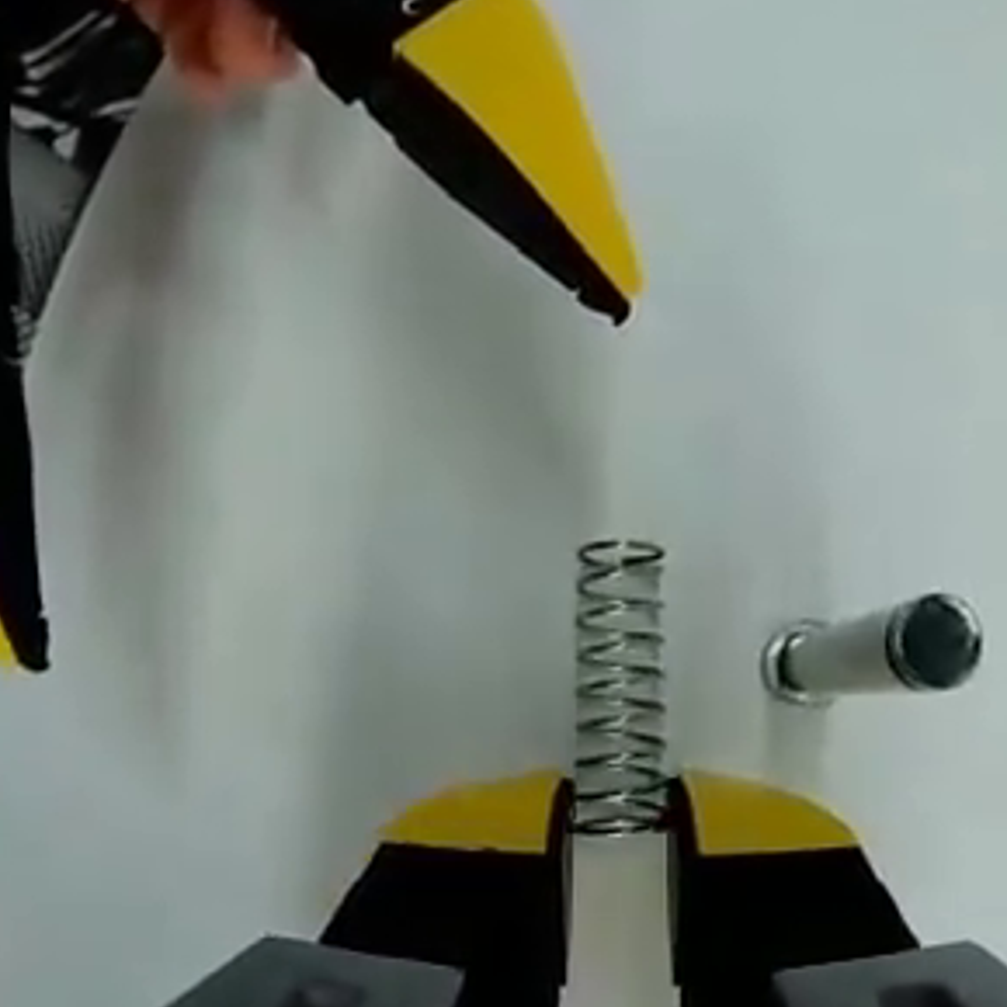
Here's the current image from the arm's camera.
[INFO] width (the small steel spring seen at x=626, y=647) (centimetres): 1.6
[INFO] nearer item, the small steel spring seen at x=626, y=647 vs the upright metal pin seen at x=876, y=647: upright metal pin
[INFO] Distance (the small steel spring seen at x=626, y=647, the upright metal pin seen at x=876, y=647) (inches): 2.1
